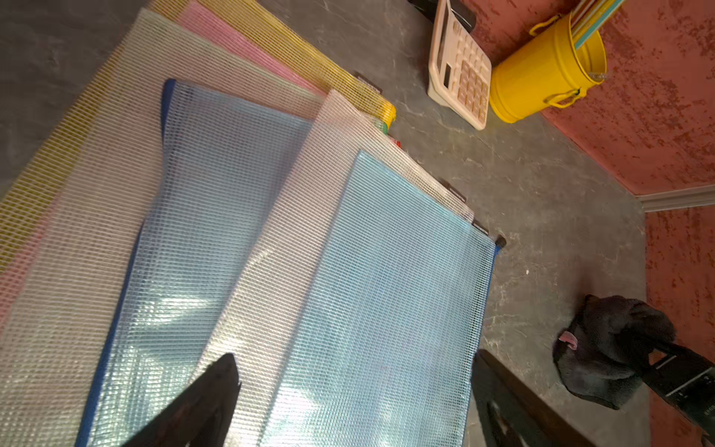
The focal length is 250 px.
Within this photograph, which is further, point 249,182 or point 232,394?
point 249,182

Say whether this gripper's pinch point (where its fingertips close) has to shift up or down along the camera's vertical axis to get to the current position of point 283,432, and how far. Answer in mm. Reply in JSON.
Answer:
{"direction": "down", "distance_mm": 115}

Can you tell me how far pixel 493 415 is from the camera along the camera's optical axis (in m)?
0.08

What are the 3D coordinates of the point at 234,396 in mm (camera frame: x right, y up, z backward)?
(-45, -60, -92)

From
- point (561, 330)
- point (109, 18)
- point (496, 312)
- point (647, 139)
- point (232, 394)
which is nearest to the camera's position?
point (232, 394)

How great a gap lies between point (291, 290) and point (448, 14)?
38.1cm

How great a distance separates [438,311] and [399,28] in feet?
1.15

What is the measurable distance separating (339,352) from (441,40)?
37.3cm

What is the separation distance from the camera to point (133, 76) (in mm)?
200

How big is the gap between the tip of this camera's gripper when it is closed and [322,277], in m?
0.14

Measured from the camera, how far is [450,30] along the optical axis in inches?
13.36

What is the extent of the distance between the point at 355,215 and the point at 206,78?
180 millimetres

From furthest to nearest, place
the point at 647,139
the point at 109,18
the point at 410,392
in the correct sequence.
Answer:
the point at 647,139, the point at 410,392, the point at 109,18

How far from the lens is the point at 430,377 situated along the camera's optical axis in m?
0.29

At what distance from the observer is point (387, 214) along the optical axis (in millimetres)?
283

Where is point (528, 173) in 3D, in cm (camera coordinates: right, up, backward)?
(30.3, 7.9, -43.6)

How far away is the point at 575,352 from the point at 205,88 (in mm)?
610

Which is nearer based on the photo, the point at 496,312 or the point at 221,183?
the point at 221,183

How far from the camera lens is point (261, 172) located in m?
0.23

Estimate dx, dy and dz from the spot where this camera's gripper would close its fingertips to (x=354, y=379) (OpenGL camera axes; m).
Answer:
(-0.001, -0.096, -0.154)

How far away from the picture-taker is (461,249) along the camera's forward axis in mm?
336

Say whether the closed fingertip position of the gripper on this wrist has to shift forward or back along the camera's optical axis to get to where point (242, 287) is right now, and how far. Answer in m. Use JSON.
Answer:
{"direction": "forward", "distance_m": 0.108}

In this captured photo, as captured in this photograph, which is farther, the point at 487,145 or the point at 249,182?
the point at 487,145

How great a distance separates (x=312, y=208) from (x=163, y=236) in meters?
0.12

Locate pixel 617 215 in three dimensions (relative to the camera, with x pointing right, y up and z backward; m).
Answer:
(0.605, 0.013, -0.574)

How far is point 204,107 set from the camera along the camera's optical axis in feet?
0.71

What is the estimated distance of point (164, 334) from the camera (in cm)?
18.2
